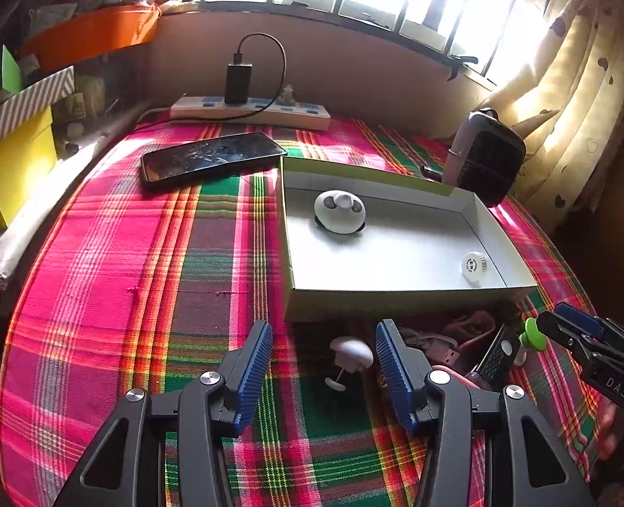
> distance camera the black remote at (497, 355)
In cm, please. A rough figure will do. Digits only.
14
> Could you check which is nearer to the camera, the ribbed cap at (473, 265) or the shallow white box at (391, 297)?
shallow white box
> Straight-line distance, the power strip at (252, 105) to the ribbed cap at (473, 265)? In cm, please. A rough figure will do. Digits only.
37
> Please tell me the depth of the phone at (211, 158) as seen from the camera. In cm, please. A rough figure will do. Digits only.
25
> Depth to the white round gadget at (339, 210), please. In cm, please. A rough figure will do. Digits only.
22
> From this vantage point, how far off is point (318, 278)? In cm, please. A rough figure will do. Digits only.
18
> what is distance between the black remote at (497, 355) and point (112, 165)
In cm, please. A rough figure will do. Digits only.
41
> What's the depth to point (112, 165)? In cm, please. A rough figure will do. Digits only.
23
